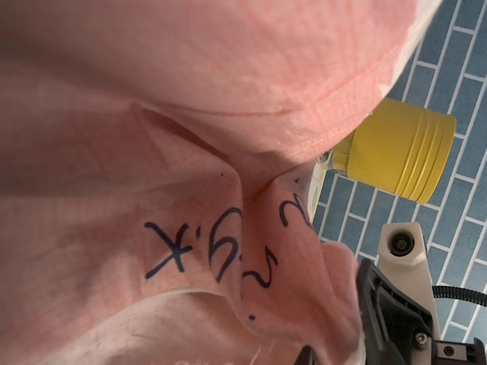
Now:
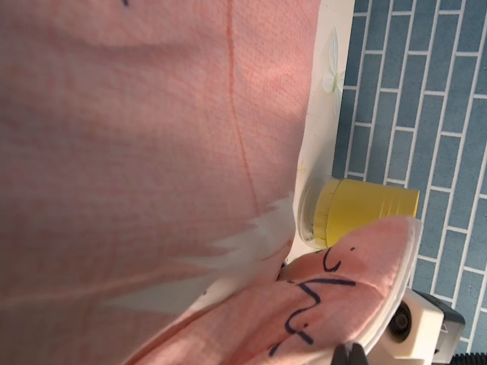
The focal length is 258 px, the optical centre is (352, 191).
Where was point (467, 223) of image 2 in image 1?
[475, 173]
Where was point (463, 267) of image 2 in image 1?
[465, 217]
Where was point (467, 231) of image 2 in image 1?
[474, 181]
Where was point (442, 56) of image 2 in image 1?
out of view
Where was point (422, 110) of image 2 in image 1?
[448, 47]
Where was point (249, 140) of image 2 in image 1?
out of view
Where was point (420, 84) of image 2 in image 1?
[450, 18]
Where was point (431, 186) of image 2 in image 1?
hidden
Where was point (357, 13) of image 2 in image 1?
out of view
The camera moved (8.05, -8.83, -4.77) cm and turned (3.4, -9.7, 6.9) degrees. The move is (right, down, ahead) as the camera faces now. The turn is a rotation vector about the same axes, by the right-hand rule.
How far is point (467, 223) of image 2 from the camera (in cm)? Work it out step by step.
Match in image 1: (475, 173)
Lens distortion: small
Without the rotation = (475, 173) rotated by (-3.4, 9.7, -6.9) degrees = (531, 168)
Parallax in x = 531 − 467 = 64 px
Pixels from centre = 531 − 352 = 179 px
Depth = (focal length × move right − pixels from centre × move ahead) / parallax = (258 × 8.05 − 179 × (-4.77)) / 64 = (2076.9 − (-853.83)) / 64 = 2930.73 / 64 = 45.8 cm
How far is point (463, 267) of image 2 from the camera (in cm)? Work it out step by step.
Match in image 1: (465, 217)
Lens distortion: small
Without the rotation = (465, 217) rotated by (-3.4, 9.7, -6.9) degrees = (526, 218)
Parallax in x = 526 − 463 = 63 px
Pixels from centre = 526 − 352 = 174 px
Depth = (focal length × move right − pixels from centre × move ahead) / parallax = (258 × 8.05 − 174 × (-4.77)) / 63 = (2076.9 − (-829.98)) / 63 = 2906.88 / 63 = 46.1 cm
